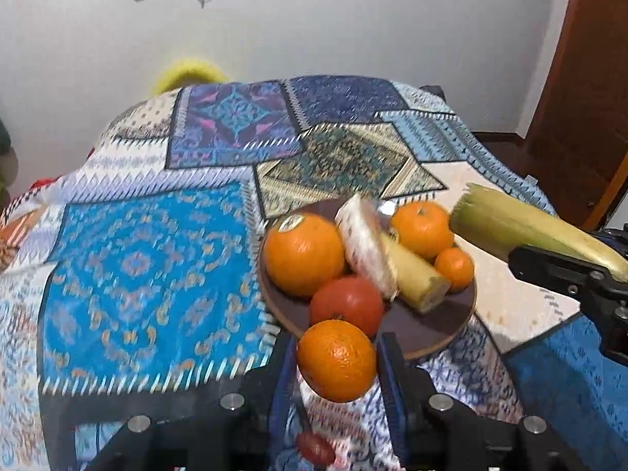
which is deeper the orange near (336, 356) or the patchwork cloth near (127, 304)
patchwork cloth
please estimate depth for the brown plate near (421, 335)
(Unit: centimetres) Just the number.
23.4
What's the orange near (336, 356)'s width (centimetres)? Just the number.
2.8
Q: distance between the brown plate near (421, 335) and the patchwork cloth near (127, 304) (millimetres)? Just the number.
246
